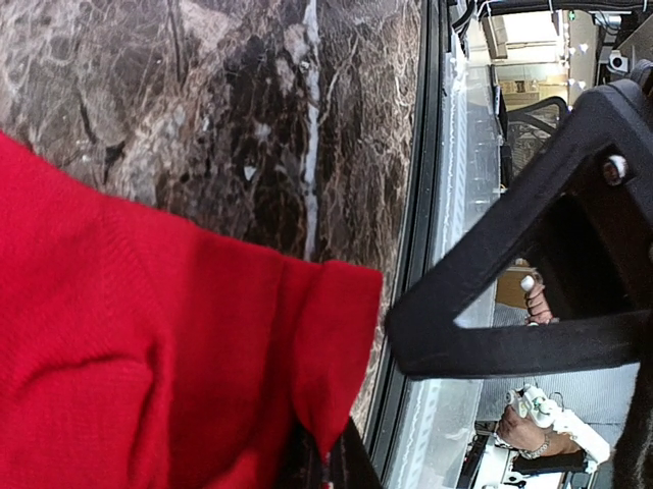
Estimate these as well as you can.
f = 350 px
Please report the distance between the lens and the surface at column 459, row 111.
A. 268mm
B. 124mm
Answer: A.
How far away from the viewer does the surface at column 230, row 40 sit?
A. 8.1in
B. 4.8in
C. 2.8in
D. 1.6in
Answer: C.
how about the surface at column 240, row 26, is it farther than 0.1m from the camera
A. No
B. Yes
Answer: A.
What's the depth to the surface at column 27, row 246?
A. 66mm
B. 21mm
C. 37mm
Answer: C.
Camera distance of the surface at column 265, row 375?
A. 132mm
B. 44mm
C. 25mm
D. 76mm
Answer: D.
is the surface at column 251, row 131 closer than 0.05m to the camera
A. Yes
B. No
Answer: B.
